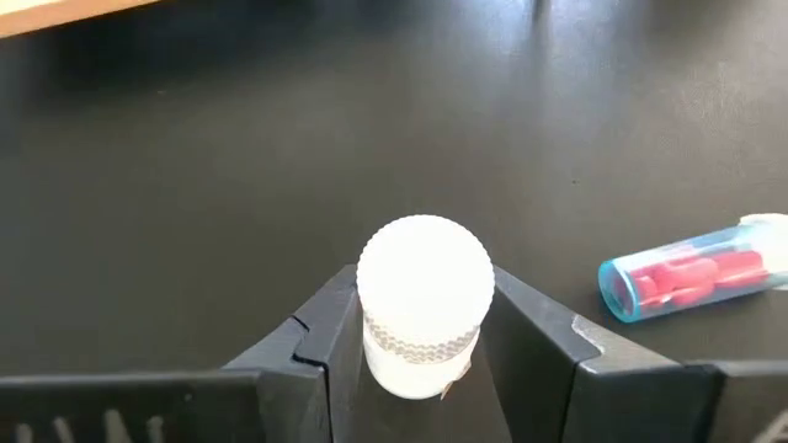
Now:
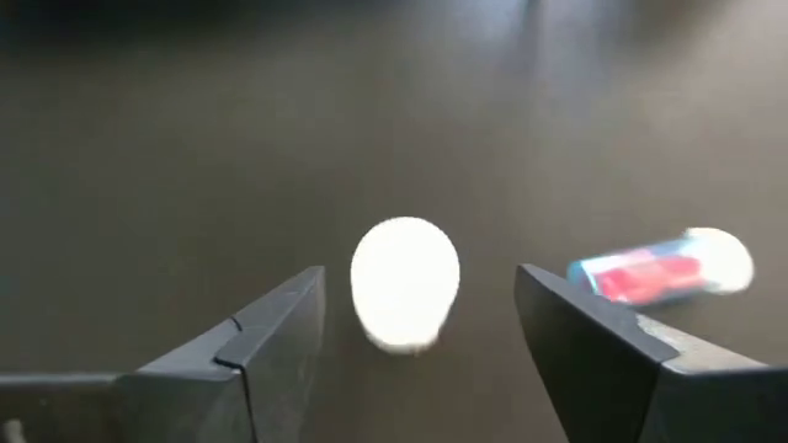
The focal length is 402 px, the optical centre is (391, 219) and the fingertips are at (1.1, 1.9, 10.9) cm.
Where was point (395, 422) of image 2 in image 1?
out of view
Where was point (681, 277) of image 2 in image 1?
[735, 273]
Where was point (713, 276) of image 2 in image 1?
[775, 270]
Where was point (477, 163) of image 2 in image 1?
[493, 167]
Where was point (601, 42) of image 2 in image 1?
[620, 43]
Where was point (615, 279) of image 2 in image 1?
[653, 278]
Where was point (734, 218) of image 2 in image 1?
out of view
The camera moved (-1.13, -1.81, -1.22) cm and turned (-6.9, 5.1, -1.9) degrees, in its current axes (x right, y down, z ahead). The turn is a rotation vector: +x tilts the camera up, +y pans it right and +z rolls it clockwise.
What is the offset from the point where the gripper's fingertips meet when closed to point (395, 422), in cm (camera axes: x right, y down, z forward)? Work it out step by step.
Match in image 1: out of view, so can't triangulate
Estimated depth ≈ 15.2 cm
Right of the camera = (x - centre x) * depth / focal length = (395 - 391) * 15.2 / 402 = 0.2 cm
Down from the camera = (y - centre y) * depth / focal length = (422 - 219) * 15.2 / 402 = 7.7 cm
From the fingertips = (right, down, depth) - fingertips = (0.2, 7.7, 15.2) - (1.1, 1.9, 10.9) = (-0.9, 5.8, 4.3) cm
Would closing now pinch that exact spot? no
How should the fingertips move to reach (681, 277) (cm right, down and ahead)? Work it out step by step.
Match in image 1: (735, 273)
Lens distortion: small
With the camera's turn undone = (735, 273) rotated by (6.9, -5.1, 1.9) degrees = (673, 232)
Shift in y = 232 - 277 = -45 px
Pixels from centre = 232 - 219 = 13 px
Depth = (focal length * move down - pixels from centre * move ahead) / shift = (402 * (-1.81) - 13 * (-1.22)) / (-45) = (-727.62 - (-15.86)) / (-45) = -711.76 / (-45) = 15.8 cm
Right of the camera ≈ 11.6 cm
Down from the camera ≈ 2.3 cm
From the fingertips = (right, down, depth) - fingertips = (11.6, 2.3, 15.8) - (1.1, 1.9, 10.9) = (10.5, 0.4, 4.9) cm
Would closing now pinch that exact spot? no
